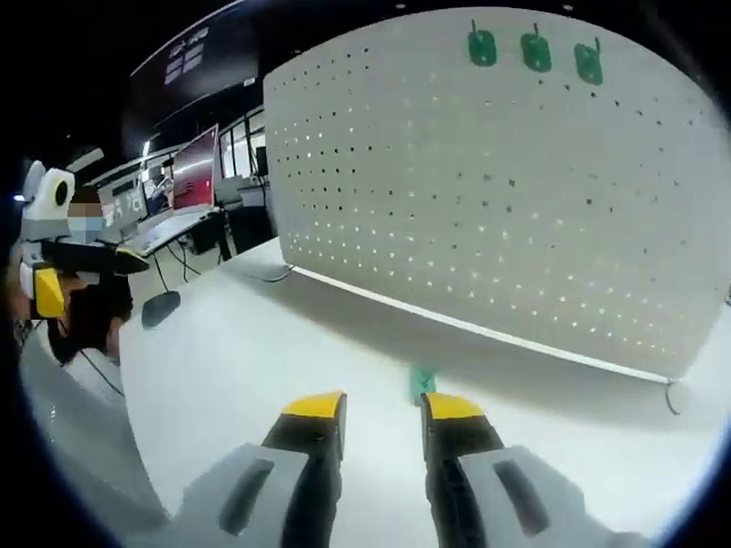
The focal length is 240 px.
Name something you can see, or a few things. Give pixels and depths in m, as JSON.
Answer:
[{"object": "small green hook", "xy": [424, 383], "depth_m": 0.215}, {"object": "white pegboard", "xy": [514, 194], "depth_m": 0.186}]

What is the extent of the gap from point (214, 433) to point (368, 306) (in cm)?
25.2

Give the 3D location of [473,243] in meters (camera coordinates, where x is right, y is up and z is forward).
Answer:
(0.095, 0.037, 0.231)

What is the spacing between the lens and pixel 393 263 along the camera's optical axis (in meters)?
0.30

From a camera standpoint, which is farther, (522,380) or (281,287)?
(281,287)

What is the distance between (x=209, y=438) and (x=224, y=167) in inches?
269.73

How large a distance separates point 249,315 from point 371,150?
0.28 m

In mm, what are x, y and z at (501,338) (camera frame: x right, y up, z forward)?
(146, -70, 259)

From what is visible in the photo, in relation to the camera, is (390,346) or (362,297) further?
(362,297)

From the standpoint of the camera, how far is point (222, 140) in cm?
459.2

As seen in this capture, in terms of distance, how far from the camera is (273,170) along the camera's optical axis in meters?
0.35

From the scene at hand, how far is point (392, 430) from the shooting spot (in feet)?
0.57

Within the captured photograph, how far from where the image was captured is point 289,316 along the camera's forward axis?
31.7cm

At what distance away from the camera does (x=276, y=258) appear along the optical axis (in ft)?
1.61

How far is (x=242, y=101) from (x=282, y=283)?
18.347 ft

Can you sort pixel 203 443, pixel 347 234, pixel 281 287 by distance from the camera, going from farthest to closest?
pixel 281 287, pixel 347 234, pixel 203 443

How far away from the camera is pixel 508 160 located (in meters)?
0.17

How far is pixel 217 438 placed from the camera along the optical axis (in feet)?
0.49
